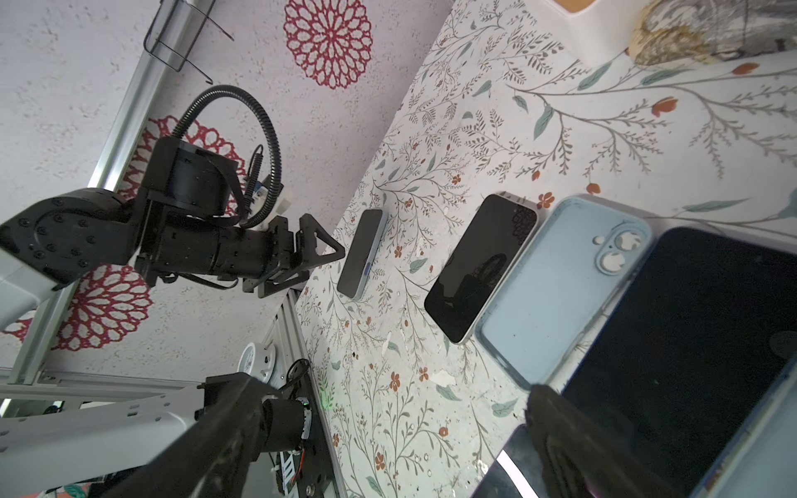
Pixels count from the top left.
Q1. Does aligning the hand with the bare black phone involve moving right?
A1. yes

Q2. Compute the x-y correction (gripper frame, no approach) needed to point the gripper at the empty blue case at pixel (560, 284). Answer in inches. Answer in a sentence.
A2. You'd move 5.4 in right and 1.8 in down.

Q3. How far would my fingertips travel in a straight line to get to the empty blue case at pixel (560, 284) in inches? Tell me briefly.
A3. Estimated at 7.8 in.

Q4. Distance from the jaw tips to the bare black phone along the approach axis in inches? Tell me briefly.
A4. Close to 2.4 in.

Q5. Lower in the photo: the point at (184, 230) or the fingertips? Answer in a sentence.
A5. In the photo, the fingertips appear lower than the point at (184, 230).

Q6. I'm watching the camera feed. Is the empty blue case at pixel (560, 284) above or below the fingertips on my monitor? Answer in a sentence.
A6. In the picture, the empty blue case at pixel (560, 284) is above the fingertips.

